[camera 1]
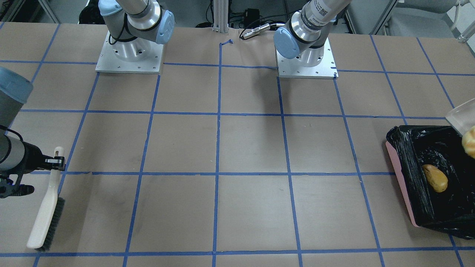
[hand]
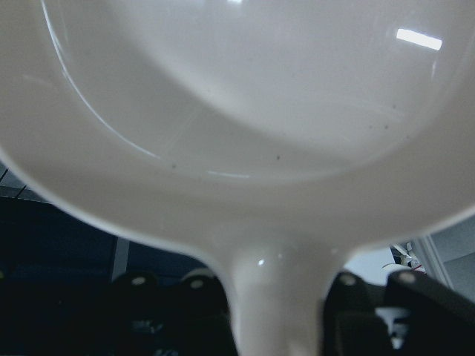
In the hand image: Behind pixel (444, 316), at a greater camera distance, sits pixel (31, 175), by 3.6 cm.
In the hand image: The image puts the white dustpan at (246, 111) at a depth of 17.8 cm.
